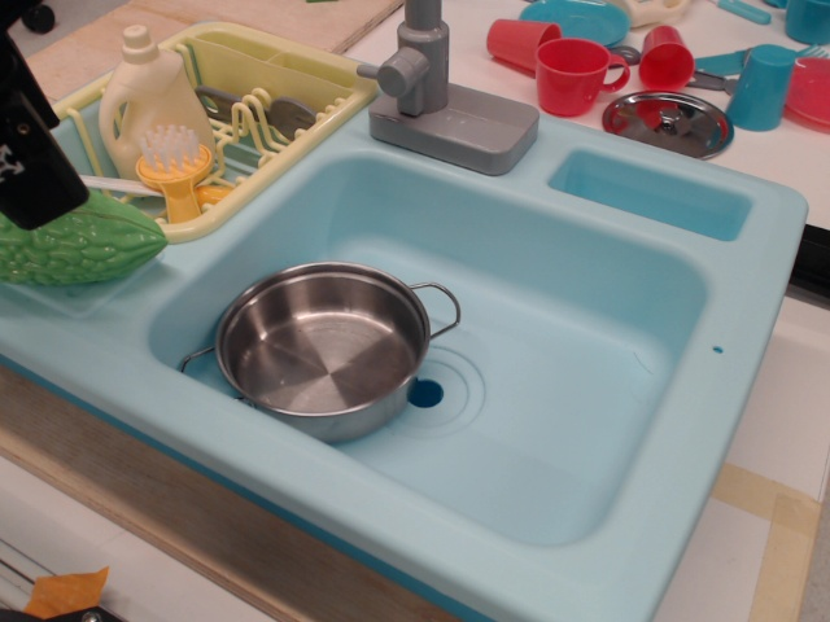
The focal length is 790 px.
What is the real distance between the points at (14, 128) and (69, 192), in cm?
3.6
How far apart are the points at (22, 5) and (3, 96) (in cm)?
3.0
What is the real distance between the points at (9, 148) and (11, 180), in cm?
2.9
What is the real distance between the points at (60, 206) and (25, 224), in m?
0.014
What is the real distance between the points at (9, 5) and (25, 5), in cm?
0.4
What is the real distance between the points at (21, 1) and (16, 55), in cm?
5.6
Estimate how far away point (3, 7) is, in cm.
24.6
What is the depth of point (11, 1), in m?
0.246
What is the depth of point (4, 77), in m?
0.299
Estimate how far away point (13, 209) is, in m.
0.265
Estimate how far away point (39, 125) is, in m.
0.250
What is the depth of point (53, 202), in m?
0.278
